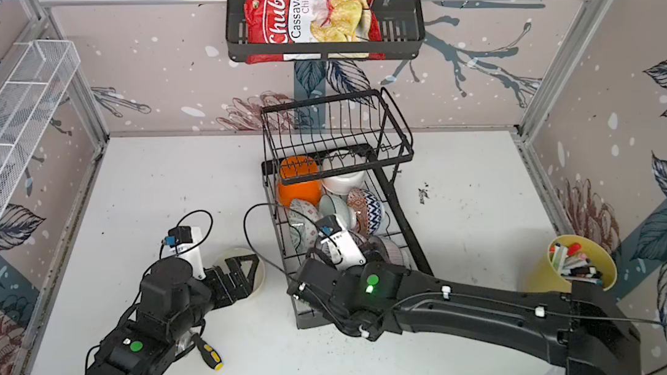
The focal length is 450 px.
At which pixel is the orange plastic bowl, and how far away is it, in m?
(299, 177), 0.817 m
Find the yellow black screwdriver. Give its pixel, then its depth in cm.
(209, 355), 83.0 cm
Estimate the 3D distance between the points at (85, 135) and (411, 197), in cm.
88.2
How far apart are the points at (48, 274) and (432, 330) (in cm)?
87.5
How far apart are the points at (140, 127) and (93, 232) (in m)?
0.348
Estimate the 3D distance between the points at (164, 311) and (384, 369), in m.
0.465
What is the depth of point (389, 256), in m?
0.857
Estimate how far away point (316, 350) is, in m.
0.863
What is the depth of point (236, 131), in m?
1.263
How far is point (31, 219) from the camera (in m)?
0.968
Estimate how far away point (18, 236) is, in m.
0.924
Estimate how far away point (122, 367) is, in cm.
55.4
